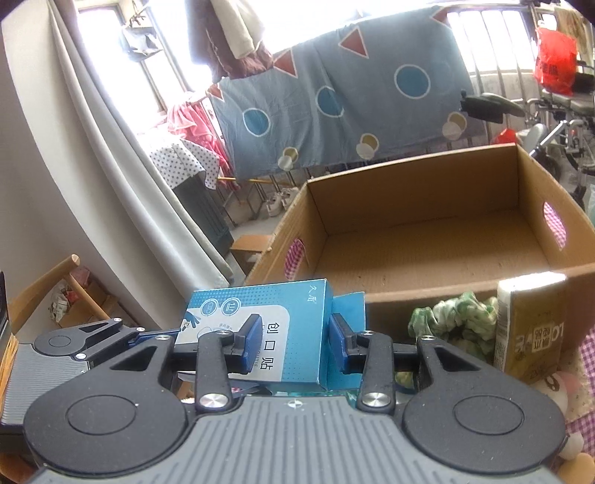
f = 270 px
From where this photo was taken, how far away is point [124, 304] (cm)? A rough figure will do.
114cm.

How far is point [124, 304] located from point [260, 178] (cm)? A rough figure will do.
135cm.

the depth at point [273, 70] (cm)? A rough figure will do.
150cm.

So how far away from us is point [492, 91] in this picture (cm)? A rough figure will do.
113cm.

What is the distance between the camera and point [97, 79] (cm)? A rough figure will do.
82cm.

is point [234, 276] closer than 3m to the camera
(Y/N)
Y.

